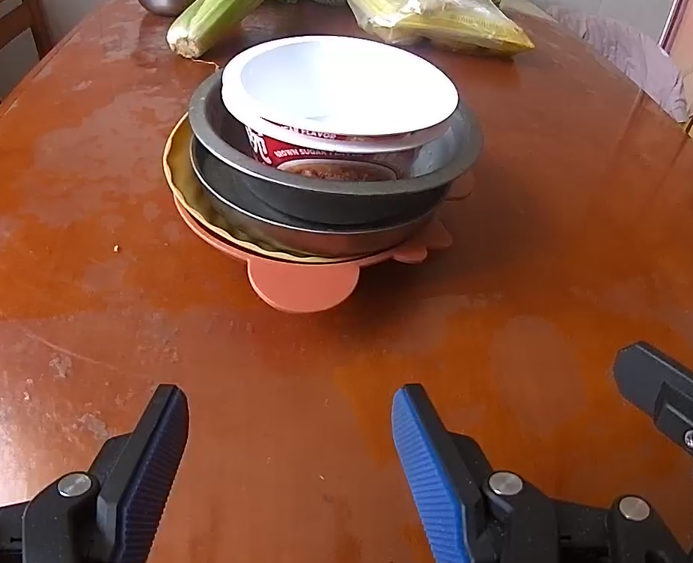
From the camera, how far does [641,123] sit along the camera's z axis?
47.2cm

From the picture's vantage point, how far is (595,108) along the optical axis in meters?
0.458

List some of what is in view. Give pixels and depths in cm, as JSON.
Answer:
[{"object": "orange-brown wooden table", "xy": [60, 232], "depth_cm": 22.2}]

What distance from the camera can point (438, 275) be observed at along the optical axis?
0.797 ft

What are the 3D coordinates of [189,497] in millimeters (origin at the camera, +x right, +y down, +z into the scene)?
(-56, 81, 150)

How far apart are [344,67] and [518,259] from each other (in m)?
0.148

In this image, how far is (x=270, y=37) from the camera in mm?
436

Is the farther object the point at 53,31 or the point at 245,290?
the point at 53,31

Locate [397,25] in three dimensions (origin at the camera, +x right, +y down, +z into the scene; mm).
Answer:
(60, -266, 427)

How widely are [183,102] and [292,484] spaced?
295mm

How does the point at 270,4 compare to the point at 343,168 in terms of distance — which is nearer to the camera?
the point at 343,168

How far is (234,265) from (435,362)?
10.9 centimetres

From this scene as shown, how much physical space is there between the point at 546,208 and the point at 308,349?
205 millimetres

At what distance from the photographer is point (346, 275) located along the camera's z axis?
195mm

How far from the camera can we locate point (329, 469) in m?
0.167

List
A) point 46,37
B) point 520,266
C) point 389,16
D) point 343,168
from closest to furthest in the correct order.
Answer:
point 343,168
point 520,266
point 389,16
point 46,37

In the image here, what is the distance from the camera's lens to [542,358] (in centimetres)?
21.7

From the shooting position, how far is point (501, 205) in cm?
29.3
